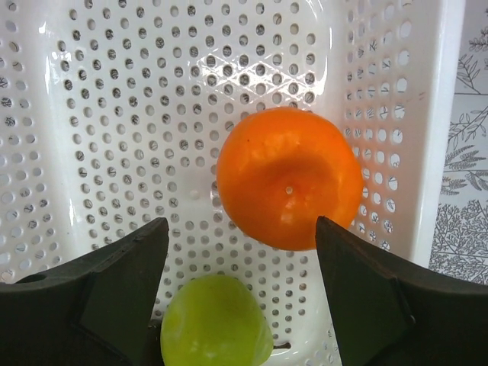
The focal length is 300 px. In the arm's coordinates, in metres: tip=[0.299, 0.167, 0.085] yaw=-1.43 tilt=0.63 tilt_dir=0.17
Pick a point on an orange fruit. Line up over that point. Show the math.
Orange fruit: at (288, 169)
Going straight down, the gripper lands at: (242, 215)
Gap right in the picture ≈ 0.024 m
Gap up in the picture ≈ 0.026 m
Picture right, in the arm's axes = (cos(yaw), sin(yaw)) = (cos(-1.43), sin(-1.43)) = (0.140, -0.990)
Picture up, in the arm's axes = (-sin(yaw), cos(yaw)) = (0.990, 0.140)
Move = gap right × picture right + gap up × picture up = 0.024 × (0.140, -0.990) + 0.026 × (0.990, 0.140) = (0.029, -0.020) m
Goal = tip + move = (0.299, 0.167) + (0.029, -0.020) = (0.328, 0.147) m
Distance to move = √(0.029² + (-0.020)²) = 0.035 m
Already lined up (within 0.02 m)? 0.035 ≥ 0.02, so no
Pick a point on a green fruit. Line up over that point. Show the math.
Green fruit: at (214, 322)
Going straight down, the gripper lands at: (242, 215)
Gap right in the picture ≈ -0.017 m
Gap up in the picture ≈ -0.069 m
Picture right, in the arm's axes = (cos(yaw), sin(yaw)) = (cos(-1.43), sin(-1.43)) = (0.140, -0.990)
Picture up, in the arm's axes = (-sin(yaw), cos(yaw)) = (0.990, 0.140)
Move = gap right × picture right + gap up × picture up = -0.017 × (0.140, -0.990) + (-0.069) × (0.990, 0.140) = (-0.071, 0.007) m
Goal = tip + move = (0.299, 0.167) + (-0.071, 0.007) = (0.228, 0.174) m
Distance to move = √((-0.071)² + 0.007²) = 0.071 m
Already lined up (within 0.02 m)? 0.071 ≥ 0.02, so no
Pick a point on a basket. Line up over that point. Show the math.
Basket: at (124, 93)
Going straight down, the gripper lands at: (242, 215)
Gap right in the picture ≈ -0.080 m
Gap up in the picture ≈ 0.067 m
Picture right, in the arm's axes = (cos(yaw), sin(yaw)) = (cos(-1.43), sin(-1.43)) = (0.140, -0.990)
Picture up, in the arm's axes = (-sin(yaw), cos(yaw)) = (0.990, 0.140)
Move = gap right × picture right + gap up × picture up = -0.080 × (0.140, -0.990) + 0.067 × (0.990, 0.140) = (0.055, 0.089) m
Goal = tip + move = (0.299, 0.167) + (0.055, 0.089) = (0.354, 0.256) m
Distance to move = √(0.055² + 0.089²) = 0.105 m
Already lined up (within 0.02 m)? 0.105 ≥ 0.02, so no
